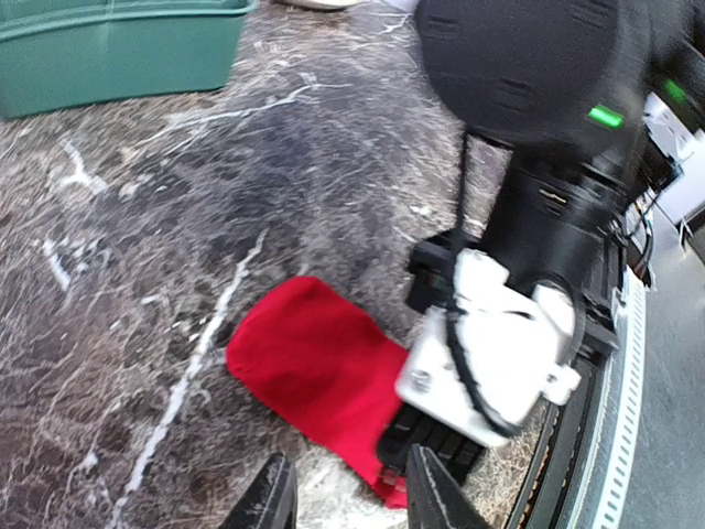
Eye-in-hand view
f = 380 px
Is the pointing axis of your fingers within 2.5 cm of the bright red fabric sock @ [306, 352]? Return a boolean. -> false
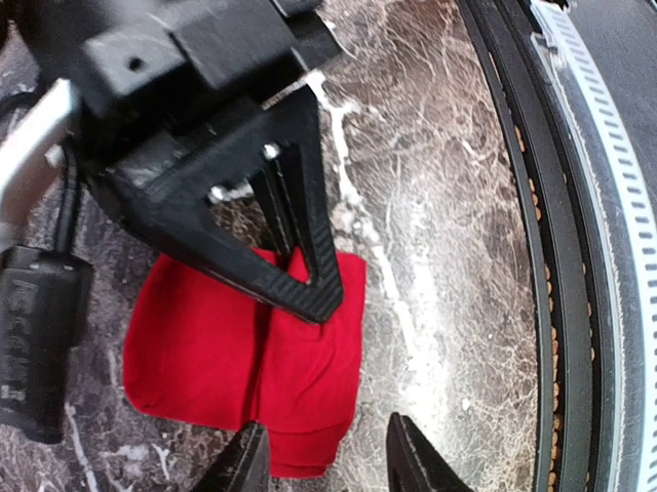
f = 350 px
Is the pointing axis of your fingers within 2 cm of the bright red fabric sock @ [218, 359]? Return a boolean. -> false
